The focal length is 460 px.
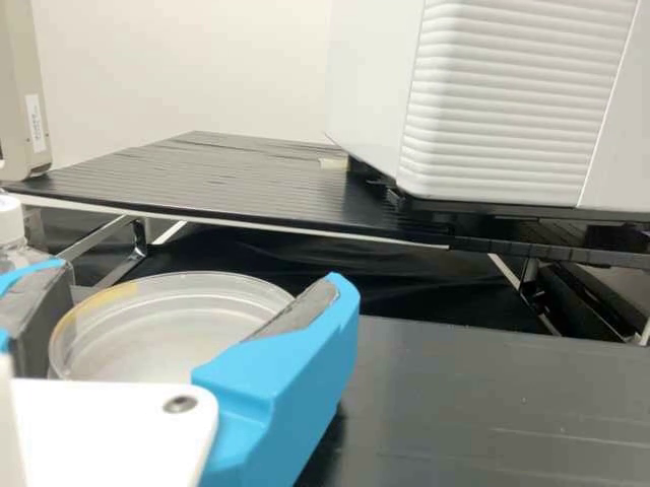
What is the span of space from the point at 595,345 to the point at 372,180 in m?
0.387

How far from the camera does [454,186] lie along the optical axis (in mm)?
317

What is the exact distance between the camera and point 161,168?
1.733 feet

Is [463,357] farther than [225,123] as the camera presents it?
No

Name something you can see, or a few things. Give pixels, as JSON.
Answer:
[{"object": "clear lid", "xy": [198, 309]}]

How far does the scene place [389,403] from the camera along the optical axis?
0.169m

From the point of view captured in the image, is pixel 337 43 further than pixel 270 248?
No

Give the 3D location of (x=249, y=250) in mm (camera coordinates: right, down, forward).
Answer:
(-122, 12, 742)

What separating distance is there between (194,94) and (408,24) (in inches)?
28.92

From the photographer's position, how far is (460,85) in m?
0.292

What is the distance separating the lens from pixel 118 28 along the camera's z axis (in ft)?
3.046

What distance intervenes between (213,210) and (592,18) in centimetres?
30.1

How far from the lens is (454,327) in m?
0.224

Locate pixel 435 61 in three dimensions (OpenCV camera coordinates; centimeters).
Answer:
(7.0, -11.5, 29.1)

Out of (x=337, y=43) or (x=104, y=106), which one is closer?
(x=337, y=43)

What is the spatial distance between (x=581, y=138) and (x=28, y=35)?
44.1 centimetres

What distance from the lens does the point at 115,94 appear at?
0.973 meters

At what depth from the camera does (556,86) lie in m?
0.298
